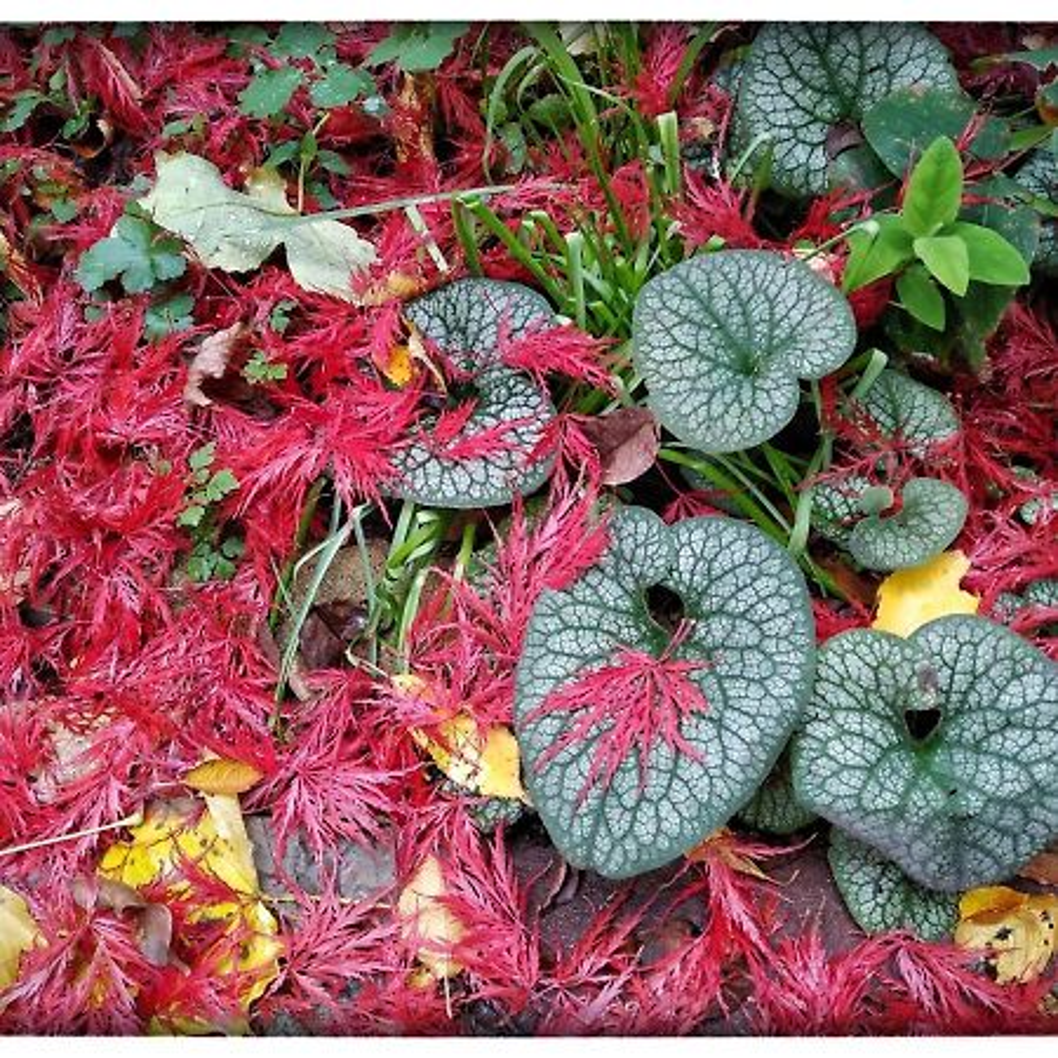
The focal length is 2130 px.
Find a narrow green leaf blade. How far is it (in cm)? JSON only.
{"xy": [934, 189], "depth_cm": 84.0}
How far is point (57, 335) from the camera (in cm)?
95.2
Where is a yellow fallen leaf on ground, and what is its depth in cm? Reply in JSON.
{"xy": [217, 861], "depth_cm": 84.7}
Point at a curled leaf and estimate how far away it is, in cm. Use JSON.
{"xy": [252, 226], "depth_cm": 94.8}
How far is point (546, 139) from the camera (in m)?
0.98
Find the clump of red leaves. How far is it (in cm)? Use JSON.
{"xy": [626, 711], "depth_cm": 82.6}
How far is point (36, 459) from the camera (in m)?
0.94
